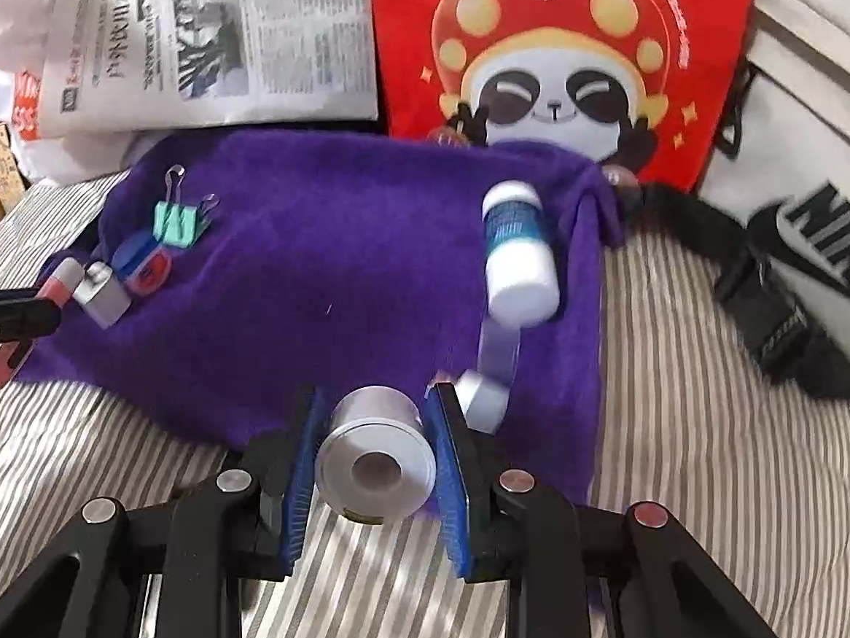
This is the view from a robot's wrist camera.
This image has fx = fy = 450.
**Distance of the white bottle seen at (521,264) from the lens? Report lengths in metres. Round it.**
0.21 m

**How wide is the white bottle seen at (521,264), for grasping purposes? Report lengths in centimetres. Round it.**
3 cm

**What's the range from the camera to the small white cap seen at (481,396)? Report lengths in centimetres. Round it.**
18 cm

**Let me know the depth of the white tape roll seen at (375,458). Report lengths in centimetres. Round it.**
10 cm

